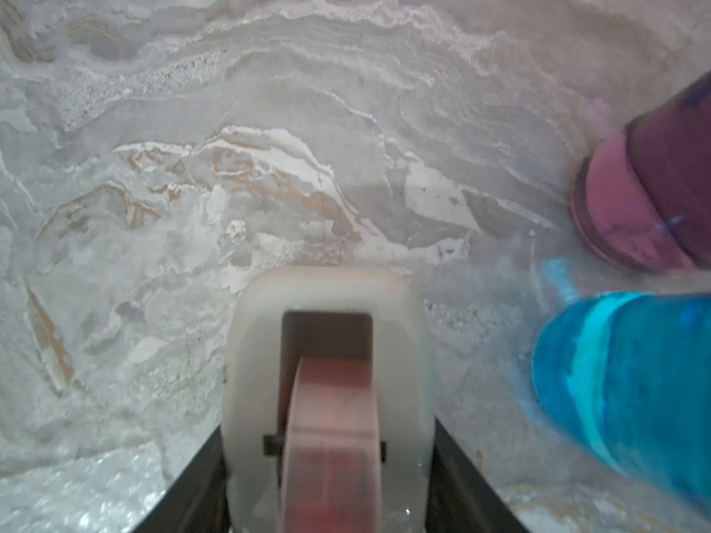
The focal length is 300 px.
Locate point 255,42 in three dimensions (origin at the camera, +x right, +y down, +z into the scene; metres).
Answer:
(-0.051, -0.105, 0.145)

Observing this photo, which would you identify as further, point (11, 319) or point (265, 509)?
point (11, 319)

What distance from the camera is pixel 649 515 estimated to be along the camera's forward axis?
11.3cm

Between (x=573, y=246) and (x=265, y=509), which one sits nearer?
(x=265, y=509)

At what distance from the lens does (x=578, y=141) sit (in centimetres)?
13.1

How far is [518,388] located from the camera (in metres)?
0.119

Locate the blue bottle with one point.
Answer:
(659, 392)

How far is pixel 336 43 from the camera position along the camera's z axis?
14.3cm

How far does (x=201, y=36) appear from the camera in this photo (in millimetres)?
147

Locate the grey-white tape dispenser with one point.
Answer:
[326,296]

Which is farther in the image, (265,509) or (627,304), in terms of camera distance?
(627,304)

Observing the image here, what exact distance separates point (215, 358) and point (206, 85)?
0.124 meters

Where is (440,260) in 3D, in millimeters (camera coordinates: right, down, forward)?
(34, -3, 127)

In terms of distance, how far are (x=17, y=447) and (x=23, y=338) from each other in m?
0.045

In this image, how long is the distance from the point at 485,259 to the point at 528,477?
0.249ft

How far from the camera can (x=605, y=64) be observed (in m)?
0.135

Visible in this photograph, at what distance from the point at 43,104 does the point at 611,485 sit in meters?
0.302

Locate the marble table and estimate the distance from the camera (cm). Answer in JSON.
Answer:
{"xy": [152, 161], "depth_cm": 13.8}

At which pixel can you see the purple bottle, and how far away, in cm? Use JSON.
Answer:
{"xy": [681, 184], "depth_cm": 9.1}

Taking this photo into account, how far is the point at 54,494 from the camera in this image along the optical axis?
0.389 ft

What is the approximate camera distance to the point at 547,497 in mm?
114
